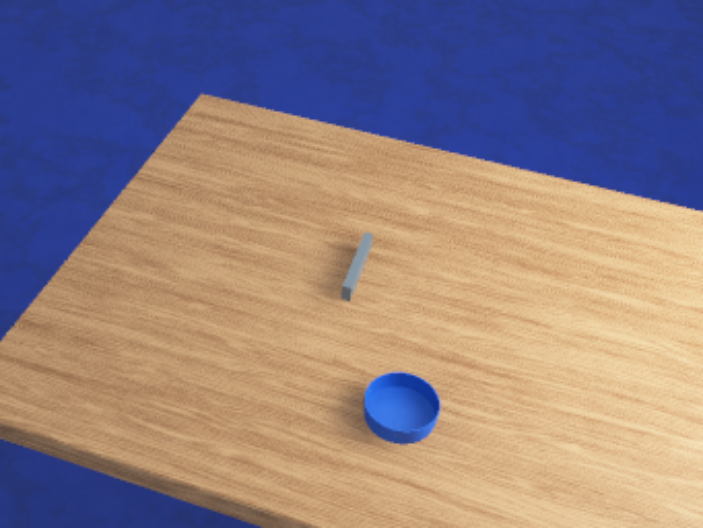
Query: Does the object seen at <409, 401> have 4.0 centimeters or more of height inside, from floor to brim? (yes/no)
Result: no
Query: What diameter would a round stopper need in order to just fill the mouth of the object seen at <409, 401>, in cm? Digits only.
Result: 7.2
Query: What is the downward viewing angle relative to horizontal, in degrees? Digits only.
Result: 42
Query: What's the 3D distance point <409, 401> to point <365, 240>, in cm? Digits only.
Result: 22.8
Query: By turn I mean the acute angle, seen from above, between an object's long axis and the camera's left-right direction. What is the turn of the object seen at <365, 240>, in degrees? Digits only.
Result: 75
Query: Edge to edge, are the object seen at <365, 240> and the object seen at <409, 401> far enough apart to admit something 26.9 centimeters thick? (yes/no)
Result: no
